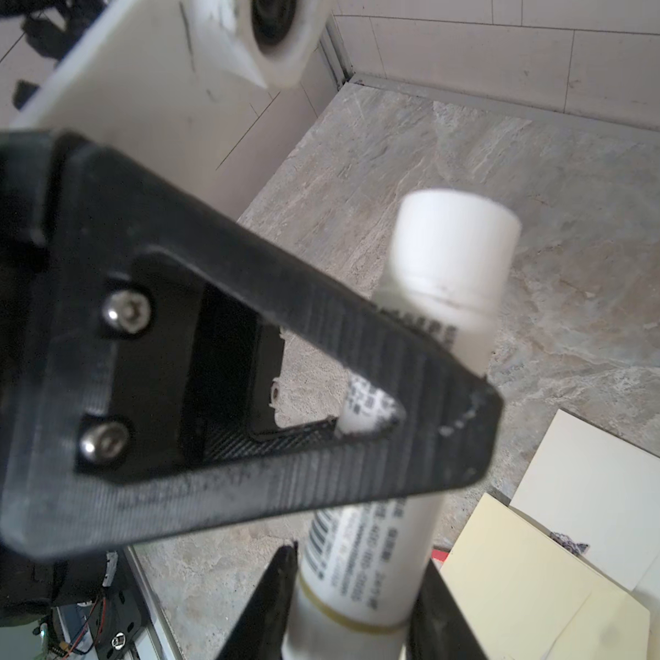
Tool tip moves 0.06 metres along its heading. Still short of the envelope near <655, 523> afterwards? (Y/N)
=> Y
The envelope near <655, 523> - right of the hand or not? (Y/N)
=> Y
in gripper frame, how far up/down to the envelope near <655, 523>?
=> 0.143 metres down
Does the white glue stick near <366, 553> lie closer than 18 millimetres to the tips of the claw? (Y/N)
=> N
